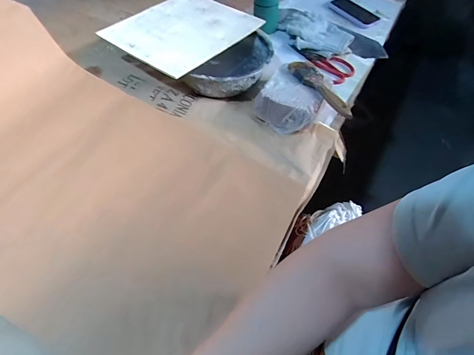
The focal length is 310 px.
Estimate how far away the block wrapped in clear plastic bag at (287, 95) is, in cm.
59.9
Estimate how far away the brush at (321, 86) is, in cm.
57.2
